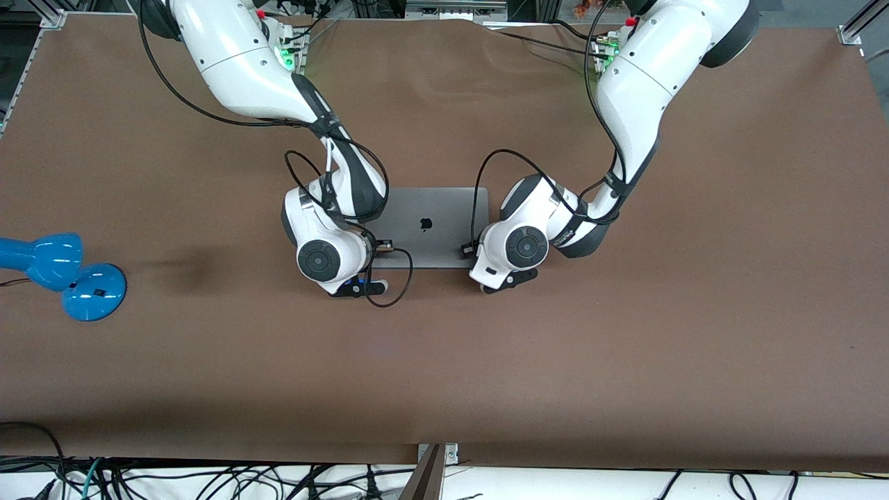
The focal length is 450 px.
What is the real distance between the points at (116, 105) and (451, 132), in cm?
92.2
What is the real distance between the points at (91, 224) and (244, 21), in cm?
81.3
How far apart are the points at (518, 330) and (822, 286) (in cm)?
73.7
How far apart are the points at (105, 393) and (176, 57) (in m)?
0.91
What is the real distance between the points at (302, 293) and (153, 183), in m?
0.51
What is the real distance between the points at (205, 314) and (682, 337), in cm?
110.4
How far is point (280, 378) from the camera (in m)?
1.01
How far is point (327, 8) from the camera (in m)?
2.14
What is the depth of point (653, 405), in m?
0.99
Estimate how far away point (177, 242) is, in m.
1.11
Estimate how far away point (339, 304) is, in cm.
106.3
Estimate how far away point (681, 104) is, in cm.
123.7
